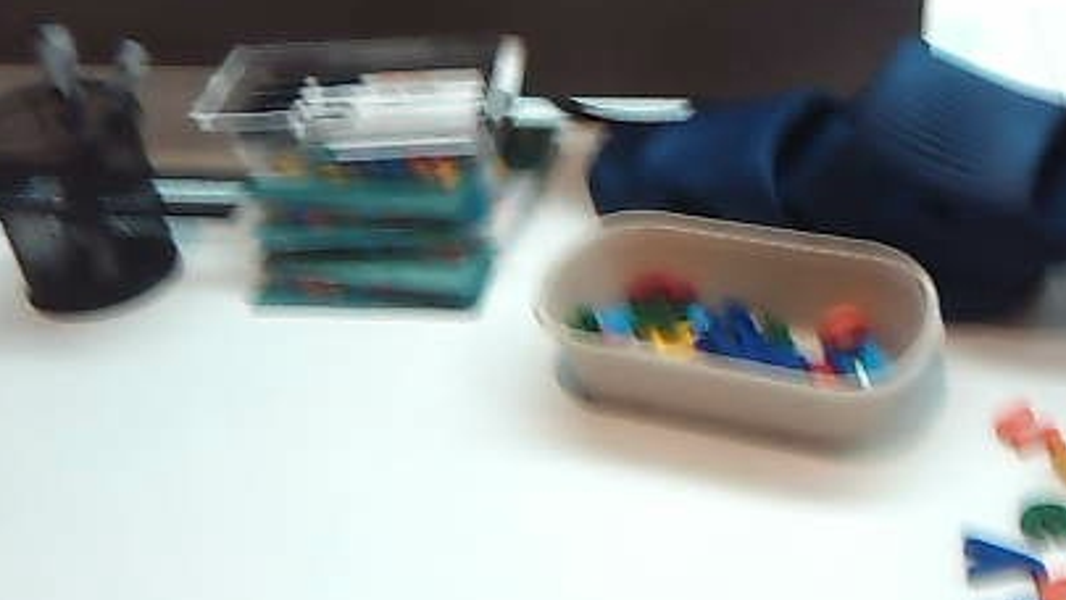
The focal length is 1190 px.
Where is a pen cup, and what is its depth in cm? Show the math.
Location: (61, 164)
Endpoints: (36, 84), (95, 308)
Span in pixels = √((95 - 36)² + (308 - 84)²) = 232 px
Real span ≈ 12.8 cm
Depth = focal length × real span / span in pixels = 1190 × 12.8 / 232 = 65.7 cm
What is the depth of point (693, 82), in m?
0.78
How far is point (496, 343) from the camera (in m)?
0.62
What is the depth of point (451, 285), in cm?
64.7
